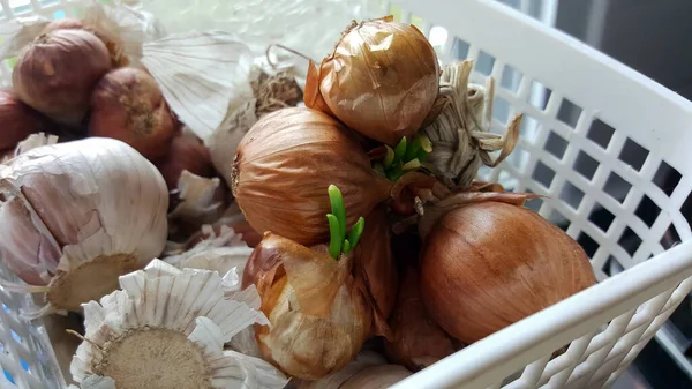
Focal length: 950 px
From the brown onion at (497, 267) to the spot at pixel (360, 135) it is seven centimetres.
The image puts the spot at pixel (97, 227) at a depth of thirty-seven centimetres.
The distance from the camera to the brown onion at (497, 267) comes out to thirty-three centimetres.
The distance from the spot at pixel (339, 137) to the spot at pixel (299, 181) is two centimetres.
